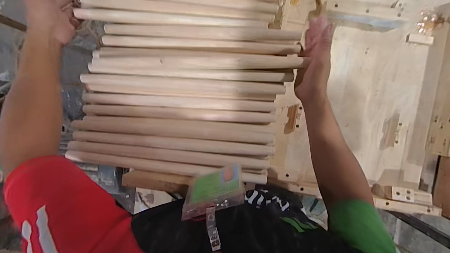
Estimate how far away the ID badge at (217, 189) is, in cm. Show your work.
Edges: (182, 208), (245, 190)
Actual size ≈ 10.5 cm
Apparent size = √((245 − 182)² + (208 − 190)²) = 66 px
Focal length ≈ 200 px
Depth = focal length × actual size / apparent size = 200 × 10.5 / 66 = 31.8 cm
